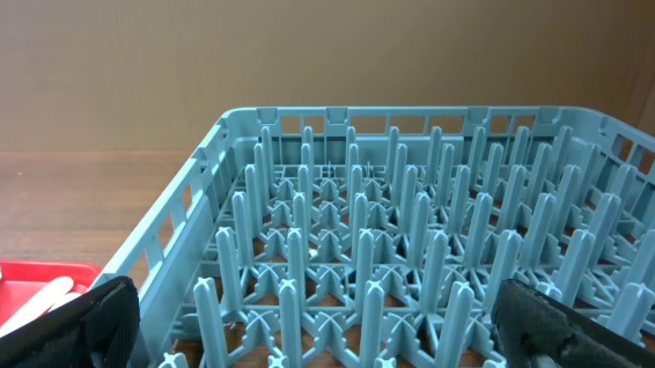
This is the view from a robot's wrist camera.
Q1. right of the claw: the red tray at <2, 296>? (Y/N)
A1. N

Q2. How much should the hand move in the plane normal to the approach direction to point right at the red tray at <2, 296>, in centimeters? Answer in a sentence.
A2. To center the red tray at <2, 296> on the tool axis, the gripper moves 28.5cm left and 18.2cm down.

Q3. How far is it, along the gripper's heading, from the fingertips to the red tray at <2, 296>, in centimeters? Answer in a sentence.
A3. The red tray at <2, 296> lies ahead of the gripper tips, along the gripper axis, by 18.0cm.

